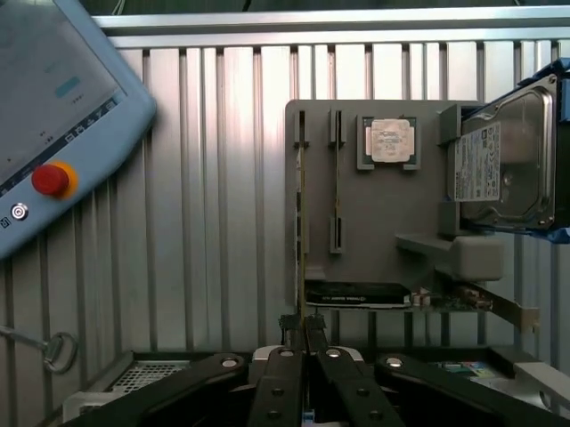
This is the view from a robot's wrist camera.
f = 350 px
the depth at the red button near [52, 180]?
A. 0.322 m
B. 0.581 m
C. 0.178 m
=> A. 0.322 m
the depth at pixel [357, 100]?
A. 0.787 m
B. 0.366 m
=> B. 0.366 m
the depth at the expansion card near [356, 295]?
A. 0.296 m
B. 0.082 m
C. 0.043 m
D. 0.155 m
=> A. 0.296 m
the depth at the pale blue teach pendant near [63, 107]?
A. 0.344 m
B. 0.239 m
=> A. 0.344 m
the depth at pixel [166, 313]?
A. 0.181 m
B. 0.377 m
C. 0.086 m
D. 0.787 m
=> B. 0.377 m
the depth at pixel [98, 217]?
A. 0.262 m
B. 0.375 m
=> B. 0.375 m
